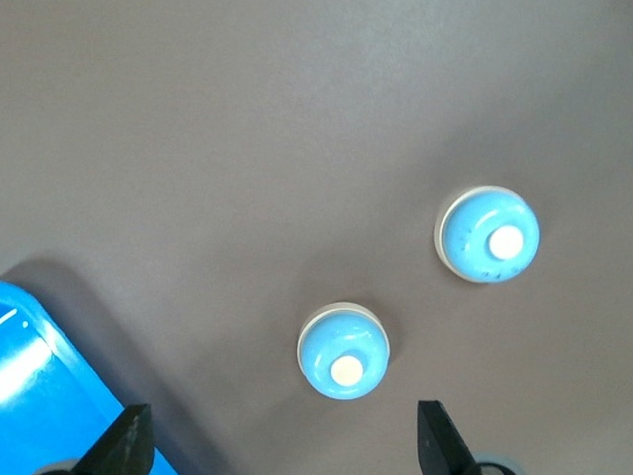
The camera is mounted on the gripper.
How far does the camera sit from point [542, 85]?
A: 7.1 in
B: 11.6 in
B
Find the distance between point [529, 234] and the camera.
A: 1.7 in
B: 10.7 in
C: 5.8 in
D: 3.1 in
B
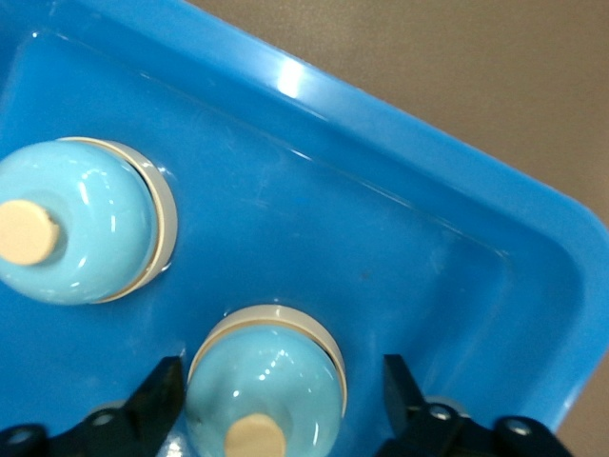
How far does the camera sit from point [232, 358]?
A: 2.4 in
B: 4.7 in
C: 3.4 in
B
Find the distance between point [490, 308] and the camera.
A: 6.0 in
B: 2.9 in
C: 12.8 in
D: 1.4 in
A
